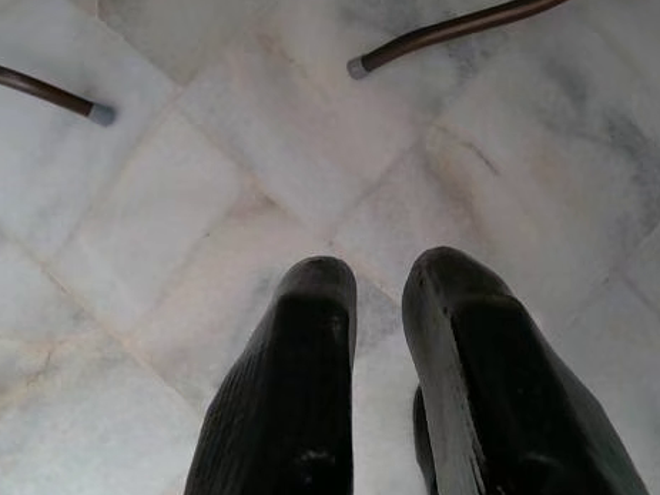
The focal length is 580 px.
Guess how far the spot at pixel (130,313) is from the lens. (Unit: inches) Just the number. 28.3
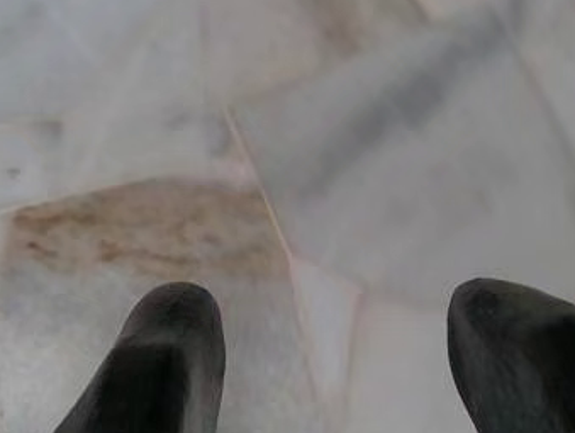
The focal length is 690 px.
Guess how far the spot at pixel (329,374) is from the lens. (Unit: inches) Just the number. 26.6
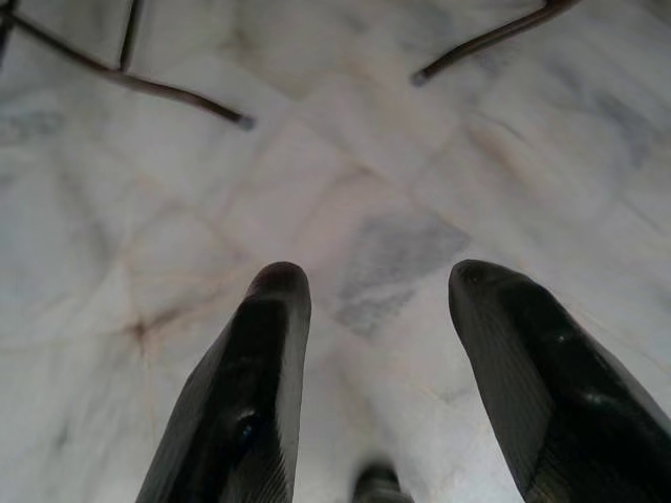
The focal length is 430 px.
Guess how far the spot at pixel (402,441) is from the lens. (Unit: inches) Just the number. 24.8
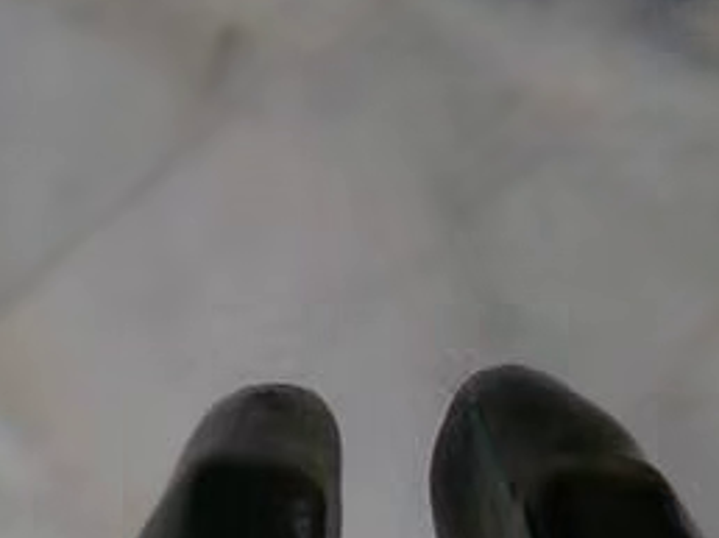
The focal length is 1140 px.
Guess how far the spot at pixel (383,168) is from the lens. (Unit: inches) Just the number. 31.2
